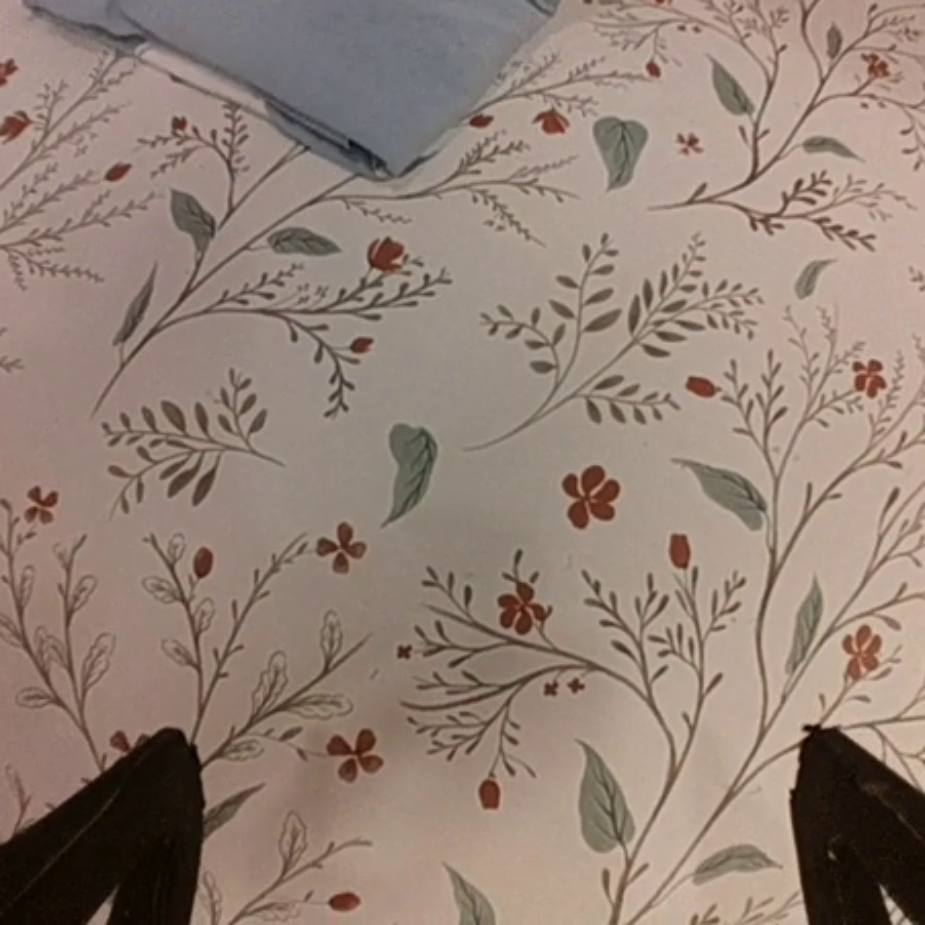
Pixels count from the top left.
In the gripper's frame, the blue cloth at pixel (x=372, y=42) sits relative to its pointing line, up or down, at 12 cm up.
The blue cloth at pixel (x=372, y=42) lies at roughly 23 cm from the camera.
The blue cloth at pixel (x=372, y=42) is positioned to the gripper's left.
